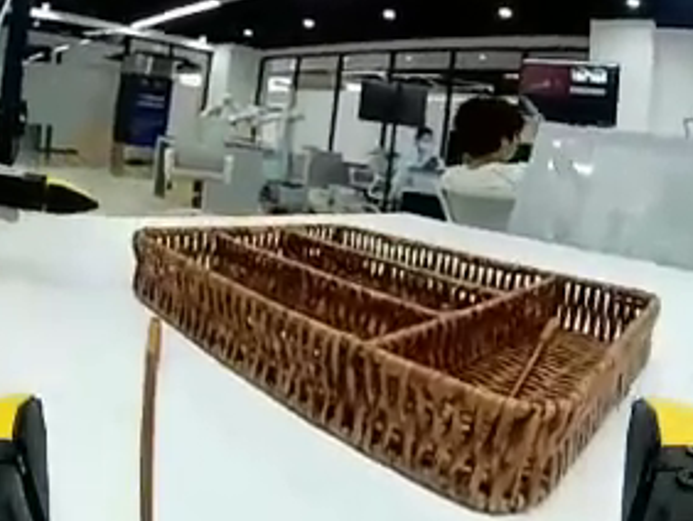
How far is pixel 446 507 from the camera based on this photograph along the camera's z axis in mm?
200

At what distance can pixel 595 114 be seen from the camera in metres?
2.65

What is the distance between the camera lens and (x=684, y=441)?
0.08 meters

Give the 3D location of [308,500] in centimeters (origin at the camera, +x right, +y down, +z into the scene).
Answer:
(-1.5, 10.0, 19.9)

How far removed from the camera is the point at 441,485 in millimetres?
207

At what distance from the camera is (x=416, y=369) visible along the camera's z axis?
0.21m

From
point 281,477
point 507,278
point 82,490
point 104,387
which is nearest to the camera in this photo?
point 82,490

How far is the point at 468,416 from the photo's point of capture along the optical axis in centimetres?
19.8

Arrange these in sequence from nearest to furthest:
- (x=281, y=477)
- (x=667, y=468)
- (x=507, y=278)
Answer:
(x=667, y=468)
(x=281, y=477)
(x=507, y=278)

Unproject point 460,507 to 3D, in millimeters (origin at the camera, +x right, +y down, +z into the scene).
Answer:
(48, 107, 200)

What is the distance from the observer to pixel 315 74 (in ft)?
17.12

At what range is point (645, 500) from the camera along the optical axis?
0.246ft

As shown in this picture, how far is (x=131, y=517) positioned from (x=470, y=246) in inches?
29.49

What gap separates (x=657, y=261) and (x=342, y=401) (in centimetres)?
85.4

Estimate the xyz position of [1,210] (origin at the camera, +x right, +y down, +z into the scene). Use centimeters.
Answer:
(-28.1, -3.1, 35.6)

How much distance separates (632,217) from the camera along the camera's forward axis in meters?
0.91

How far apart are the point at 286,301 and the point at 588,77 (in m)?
2.90

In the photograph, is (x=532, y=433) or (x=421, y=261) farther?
(x=421, y=261)

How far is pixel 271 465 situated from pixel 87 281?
0.921ft

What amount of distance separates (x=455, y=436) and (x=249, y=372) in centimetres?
13.4

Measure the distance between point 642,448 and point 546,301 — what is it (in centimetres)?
33.1

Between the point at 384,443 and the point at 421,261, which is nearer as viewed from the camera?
the point at 384,443
